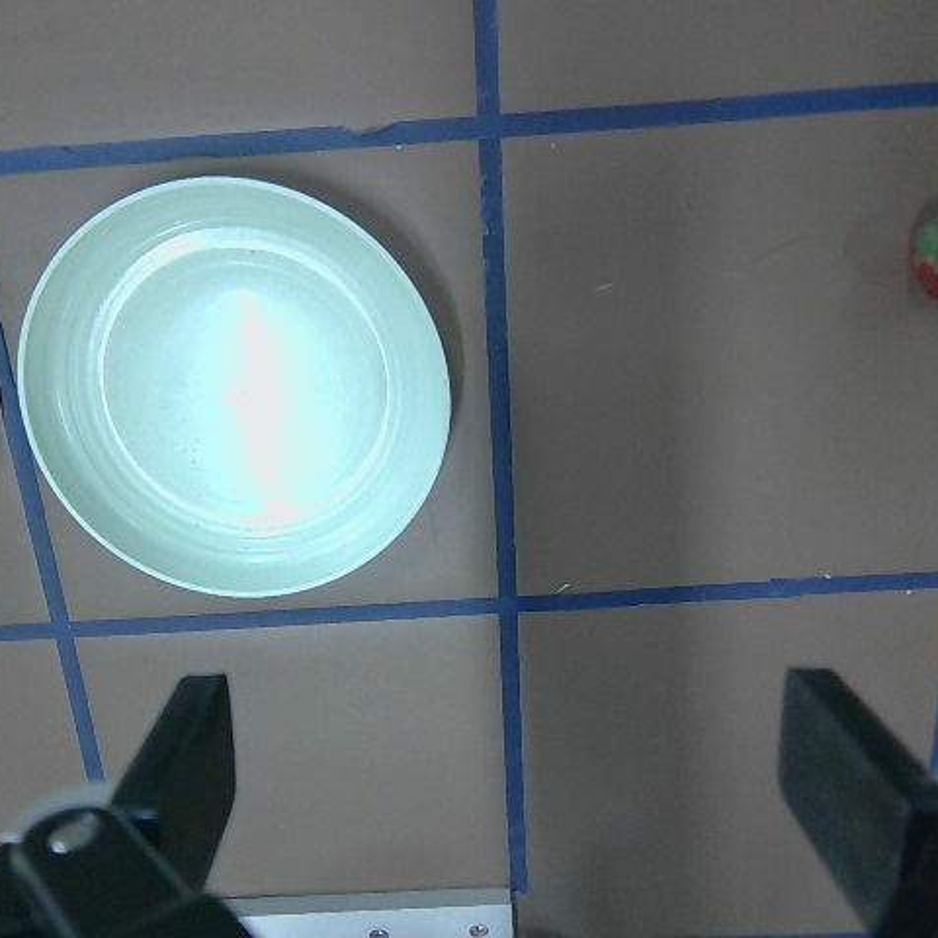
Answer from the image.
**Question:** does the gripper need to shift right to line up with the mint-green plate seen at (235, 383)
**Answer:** no

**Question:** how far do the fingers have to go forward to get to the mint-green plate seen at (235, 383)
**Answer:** Approximately 28.2 cm.

